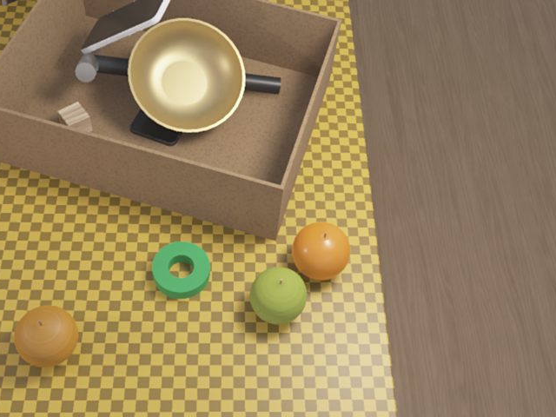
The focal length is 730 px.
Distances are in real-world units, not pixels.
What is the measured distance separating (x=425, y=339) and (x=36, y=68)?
96.1cm

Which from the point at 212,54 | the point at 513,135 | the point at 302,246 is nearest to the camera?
the point at 302,246

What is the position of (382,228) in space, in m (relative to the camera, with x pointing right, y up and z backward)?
(0.242, -0.047, -1.687)

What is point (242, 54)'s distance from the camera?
1.112m

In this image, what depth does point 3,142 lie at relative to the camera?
937 mm

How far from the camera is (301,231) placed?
897 millimetres

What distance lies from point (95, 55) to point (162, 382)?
0.471 m

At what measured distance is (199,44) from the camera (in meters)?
1.033

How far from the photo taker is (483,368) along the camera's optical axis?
152.0 centimetres

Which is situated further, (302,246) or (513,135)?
(513,135)

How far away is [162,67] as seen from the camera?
1025 millimetres

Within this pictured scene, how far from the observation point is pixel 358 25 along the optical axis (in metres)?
2.046

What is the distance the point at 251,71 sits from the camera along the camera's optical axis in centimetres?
110.2

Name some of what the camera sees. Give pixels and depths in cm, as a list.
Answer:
- phone [124, 23]: 98.5 cm
- bowl [186, 75]: 103.2 cm
- block [75, 117]: 98.9 cm

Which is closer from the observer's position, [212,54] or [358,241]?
[358,241]

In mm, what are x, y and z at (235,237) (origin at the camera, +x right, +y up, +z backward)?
(-55, -38, -947)

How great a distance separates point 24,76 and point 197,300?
0.399 m

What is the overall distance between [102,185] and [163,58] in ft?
0.676
